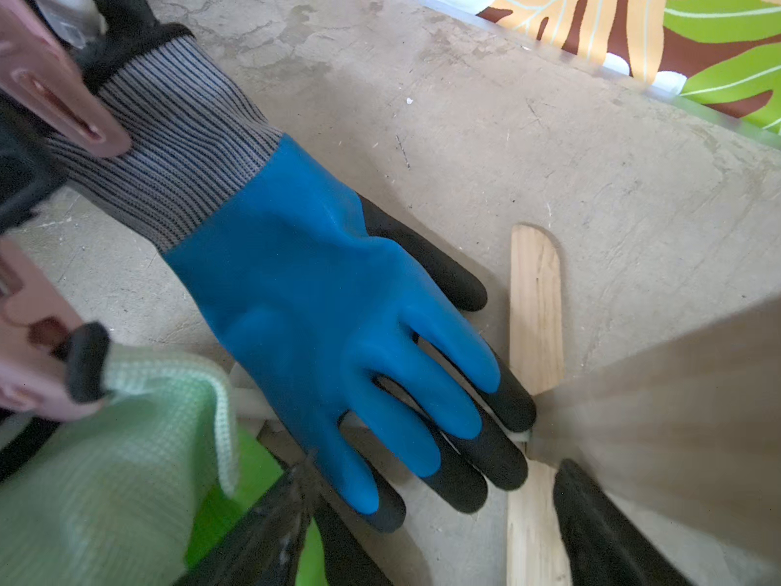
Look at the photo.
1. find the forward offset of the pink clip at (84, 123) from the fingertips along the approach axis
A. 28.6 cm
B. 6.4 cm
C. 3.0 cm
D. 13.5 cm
B
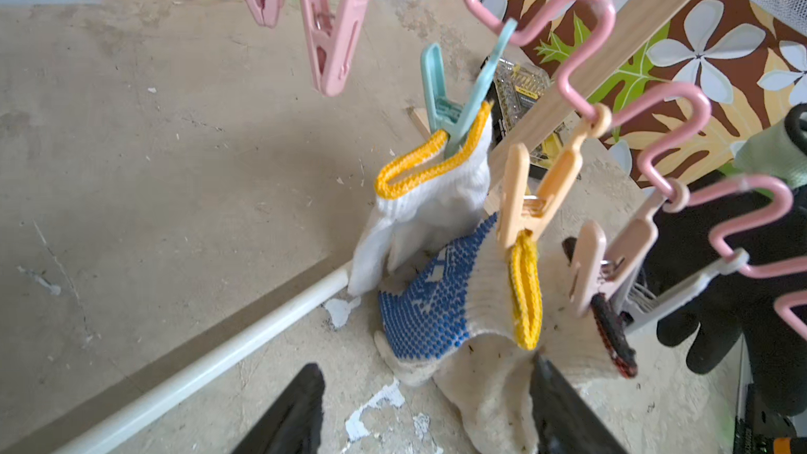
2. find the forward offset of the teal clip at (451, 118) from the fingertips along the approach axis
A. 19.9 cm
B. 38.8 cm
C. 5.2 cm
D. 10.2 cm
D
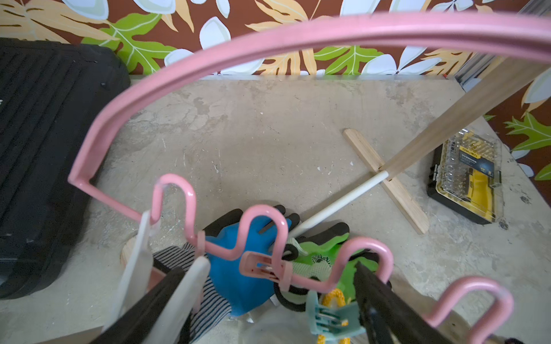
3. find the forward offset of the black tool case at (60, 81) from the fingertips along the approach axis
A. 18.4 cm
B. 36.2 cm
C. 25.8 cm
C
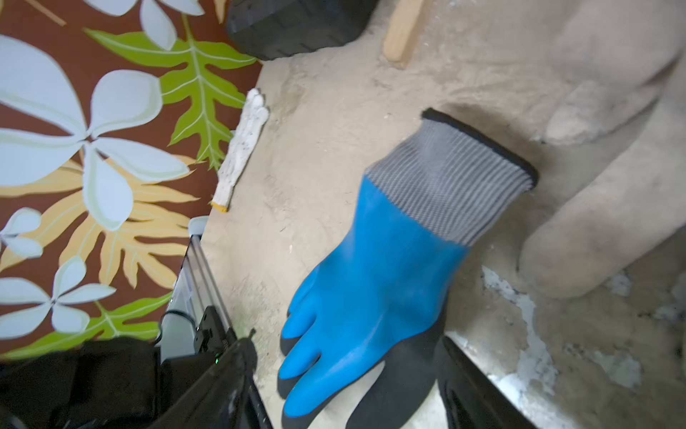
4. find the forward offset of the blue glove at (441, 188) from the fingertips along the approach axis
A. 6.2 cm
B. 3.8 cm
A
